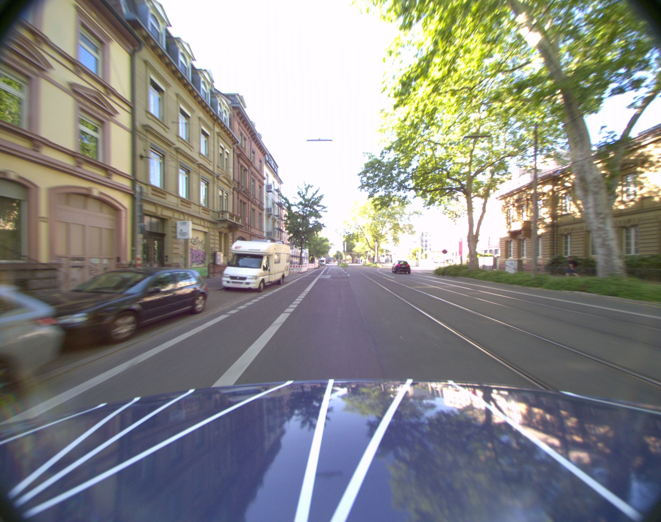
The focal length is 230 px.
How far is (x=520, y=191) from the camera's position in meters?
28.3

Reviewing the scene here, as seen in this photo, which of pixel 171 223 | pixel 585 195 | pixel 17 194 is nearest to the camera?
pixel 17 194

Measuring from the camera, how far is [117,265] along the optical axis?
10944mm

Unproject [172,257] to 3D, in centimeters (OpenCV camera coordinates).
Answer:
(-973, -40, 1419)

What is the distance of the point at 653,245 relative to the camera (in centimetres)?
1661

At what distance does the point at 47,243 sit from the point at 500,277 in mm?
23136

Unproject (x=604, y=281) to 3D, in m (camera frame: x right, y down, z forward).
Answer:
(11.72, 0.75, 9.97)

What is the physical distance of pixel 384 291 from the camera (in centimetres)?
1169

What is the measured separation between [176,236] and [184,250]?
166 cm

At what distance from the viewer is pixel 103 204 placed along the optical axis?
1033 centimetres

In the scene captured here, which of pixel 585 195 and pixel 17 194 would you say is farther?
pixel 585 195

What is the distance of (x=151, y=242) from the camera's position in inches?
514

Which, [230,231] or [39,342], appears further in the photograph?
[230,231]

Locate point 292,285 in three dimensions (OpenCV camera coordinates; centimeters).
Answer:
(-273, 153, 1618)

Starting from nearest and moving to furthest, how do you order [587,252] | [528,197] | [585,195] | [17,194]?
1. [17,194]
2. [585,195]
3. [587,252]
4. [528,197]

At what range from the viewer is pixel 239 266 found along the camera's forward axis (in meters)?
13.4

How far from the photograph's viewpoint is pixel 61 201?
29.0ft

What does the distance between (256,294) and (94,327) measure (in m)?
7.93

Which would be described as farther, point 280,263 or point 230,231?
point 230,231

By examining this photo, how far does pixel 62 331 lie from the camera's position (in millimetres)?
3868

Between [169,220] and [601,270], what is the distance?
22.1m

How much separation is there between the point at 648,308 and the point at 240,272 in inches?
623

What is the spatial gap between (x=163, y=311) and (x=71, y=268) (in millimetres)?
7258
